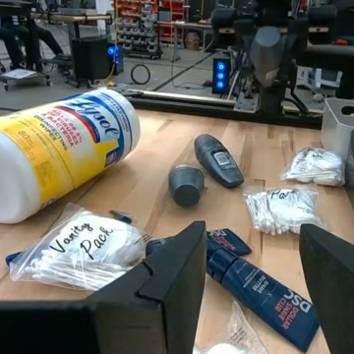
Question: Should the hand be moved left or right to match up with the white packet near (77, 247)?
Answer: left

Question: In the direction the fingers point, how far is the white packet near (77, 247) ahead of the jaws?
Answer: around 14.0 cm

